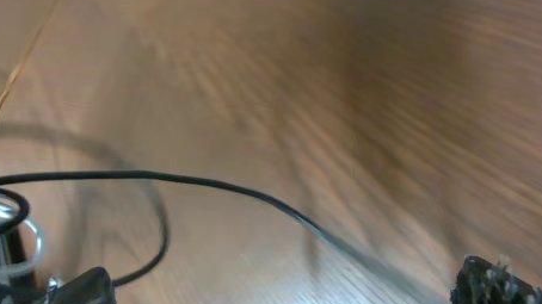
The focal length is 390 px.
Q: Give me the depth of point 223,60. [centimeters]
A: 41.4 cm.
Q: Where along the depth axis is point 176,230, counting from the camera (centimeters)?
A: 38.9 cm.
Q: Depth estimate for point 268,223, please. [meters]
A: 0.321 m.
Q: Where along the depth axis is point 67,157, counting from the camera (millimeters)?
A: 585 mm.
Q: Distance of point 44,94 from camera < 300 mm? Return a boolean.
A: False
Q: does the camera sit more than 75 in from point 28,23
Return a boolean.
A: False
